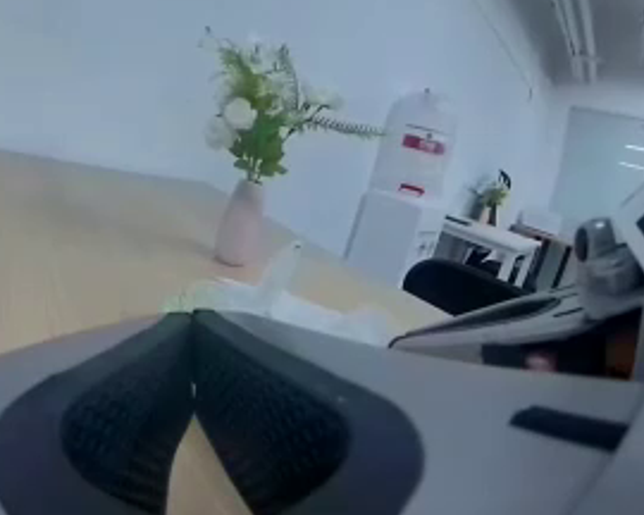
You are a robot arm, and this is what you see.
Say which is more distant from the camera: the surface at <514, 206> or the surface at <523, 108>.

the surface at <514, 206>

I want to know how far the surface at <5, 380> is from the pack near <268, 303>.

0.216 metres

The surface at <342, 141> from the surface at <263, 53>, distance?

1.140 metres

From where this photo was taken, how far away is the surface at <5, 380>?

0.061 metres

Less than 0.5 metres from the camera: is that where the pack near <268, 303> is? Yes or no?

yes

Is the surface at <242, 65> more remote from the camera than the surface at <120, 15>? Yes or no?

no

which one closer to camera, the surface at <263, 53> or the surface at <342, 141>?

the surface at <263, 53>

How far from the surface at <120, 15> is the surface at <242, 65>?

0.600 metres

